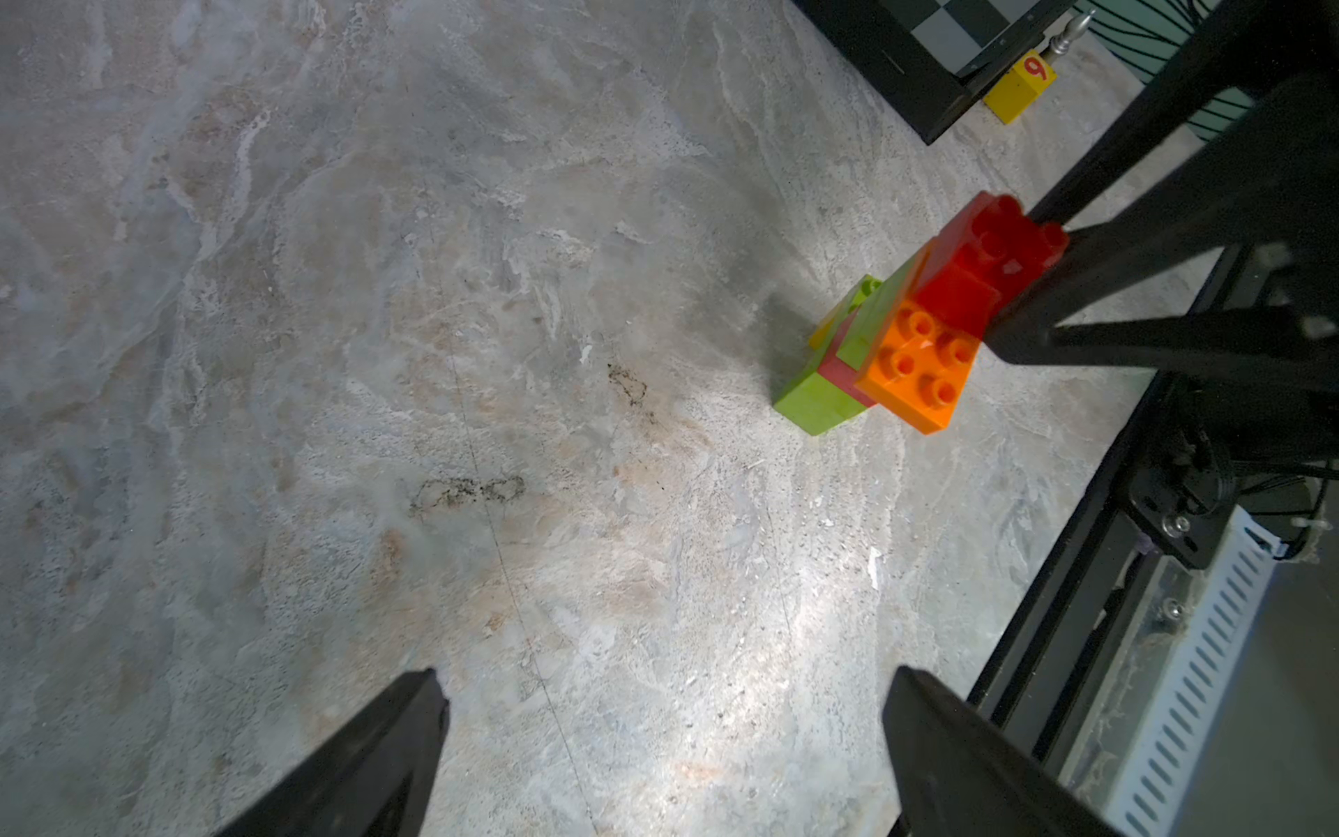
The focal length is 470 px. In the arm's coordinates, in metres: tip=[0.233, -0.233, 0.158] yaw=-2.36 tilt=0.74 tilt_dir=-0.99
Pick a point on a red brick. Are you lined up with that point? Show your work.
Red brick: pixel (985, 268)
Spot straight below the gripper: (610, 608)
Offset right in the picture ≈ 0.111 m
Offset up in the picture ≈ 0.109 m
Picture right, in the arm's axes = (cos(yaw), sin(yaw)) = (cos(-2.36), sin(-2.36)) = (-0.710, -0.704)
Picture up, in the arm's axes = (-sin(yaw), cos(yaw)) = (0.704, -0.710)
Move = offset right × picture right + offset up × picture up = 0.111 × (-0.710, -0.704) + 0.109 × (0.704, -0.710) = (-0.002, -0.156) m
Target = tip + move = (0.233, -0.233) + (-0.002, -0.156) = (0.231, -0.389) m
Length of the move = √((-0.002)² + (-0.156)²) = 0.156 m
Lined up (within 0.02 m)? 0.156 ≥ 0.02, so no
